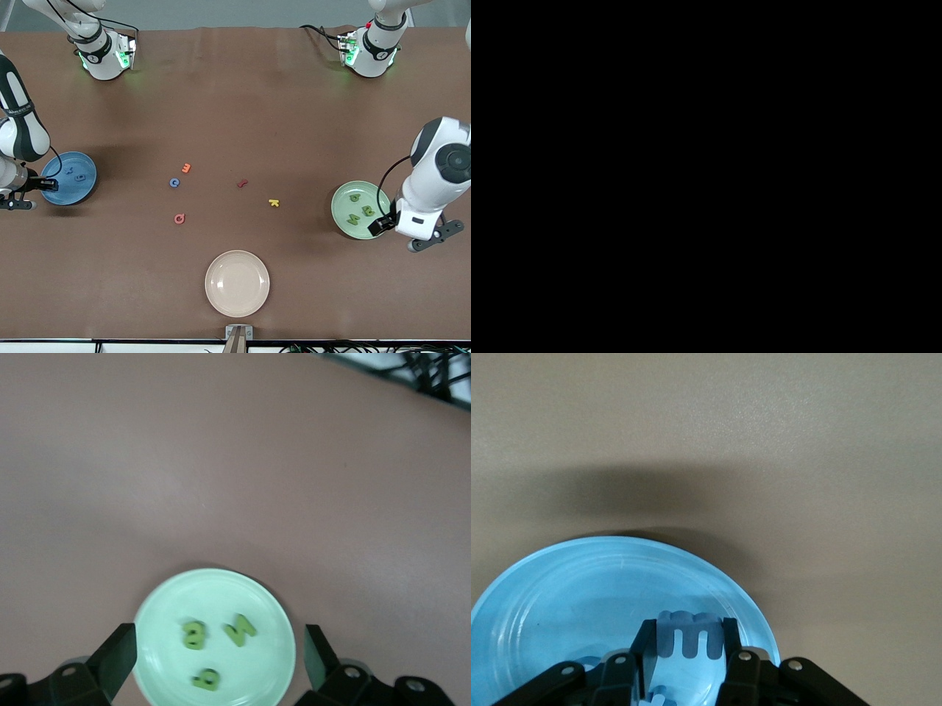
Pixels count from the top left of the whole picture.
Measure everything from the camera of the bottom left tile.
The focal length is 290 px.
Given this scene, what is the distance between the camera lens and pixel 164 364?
0.373m

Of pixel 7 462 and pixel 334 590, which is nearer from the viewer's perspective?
pixel 334 590

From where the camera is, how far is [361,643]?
14.13 inches

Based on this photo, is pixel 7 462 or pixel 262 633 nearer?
pixel 262 633

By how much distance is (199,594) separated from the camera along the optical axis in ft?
1.192

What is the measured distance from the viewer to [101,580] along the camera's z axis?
0.378 m

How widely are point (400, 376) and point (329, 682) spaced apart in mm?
391

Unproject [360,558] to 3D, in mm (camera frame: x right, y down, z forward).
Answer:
(155, 34, 359)

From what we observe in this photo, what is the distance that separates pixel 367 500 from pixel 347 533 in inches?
1.95

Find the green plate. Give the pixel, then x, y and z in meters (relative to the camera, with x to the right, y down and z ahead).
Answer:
(221, 588), at (-0.020, 0.071, 0.361)

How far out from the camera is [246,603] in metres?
0.360

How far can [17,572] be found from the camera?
38.4 centimetres

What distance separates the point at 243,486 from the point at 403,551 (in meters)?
0.218

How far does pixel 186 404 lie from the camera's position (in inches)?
14.62

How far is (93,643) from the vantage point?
1.241 feet

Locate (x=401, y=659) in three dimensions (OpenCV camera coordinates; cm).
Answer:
(20.6, 16.0, 35.6)

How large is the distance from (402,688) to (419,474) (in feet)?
1.105

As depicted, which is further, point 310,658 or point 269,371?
point 269,371
